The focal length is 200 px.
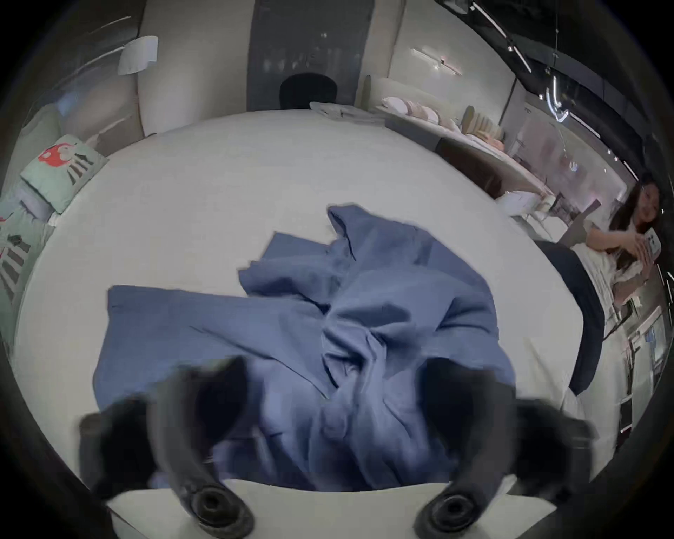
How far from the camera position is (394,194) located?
33.1cm

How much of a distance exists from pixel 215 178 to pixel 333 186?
0.216 m

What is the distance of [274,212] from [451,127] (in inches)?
134.90

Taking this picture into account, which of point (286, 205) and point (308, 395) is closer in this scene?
point (308, 395)

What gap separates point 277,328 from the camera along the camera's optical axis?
0.147 m

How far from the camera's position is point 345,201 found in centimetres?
28.9

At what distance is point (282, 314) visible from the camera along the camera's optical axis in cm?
15.4

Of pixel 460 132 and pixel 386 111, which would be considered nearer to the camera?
pixel 386 111

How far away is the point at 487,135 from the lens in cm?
283.1

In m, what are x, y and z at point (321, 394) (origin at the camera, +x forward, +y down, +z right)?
(0.122, 0.088, -0.012)

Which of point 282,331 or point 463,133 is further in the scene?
point 463,133

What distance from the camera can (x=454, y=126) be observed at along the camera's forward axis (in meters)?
2.264

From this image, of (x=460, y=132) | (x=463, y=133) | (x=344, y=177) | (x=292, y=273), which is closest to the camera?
(x=292, y=273)

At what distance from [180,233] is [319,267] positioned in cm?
19.2

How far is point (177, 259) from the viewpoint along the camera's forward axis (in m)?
0.180

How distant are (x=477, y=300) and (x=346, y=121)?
2.964 feet

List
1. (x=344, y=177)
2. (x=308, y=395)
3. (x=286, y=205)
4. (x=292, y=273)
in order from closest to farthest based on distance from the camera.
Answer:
(x=308, y=395), (x=292, y=273), (x=286, y=205), (x=344, y=177)

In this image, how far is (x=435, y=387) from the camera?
0.076 m

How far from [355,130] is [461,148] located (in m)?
1.190

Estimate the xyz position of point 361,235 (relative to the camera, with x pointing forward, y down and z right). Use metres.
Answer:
(0.224, -0.038, 0.027)

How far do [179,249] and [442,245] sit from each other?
0.339 meters

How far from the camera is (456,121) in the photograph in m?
2.675

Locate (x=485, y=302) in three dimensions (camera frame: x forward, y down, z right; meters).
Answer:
(0.178, 0.036, 0.162)
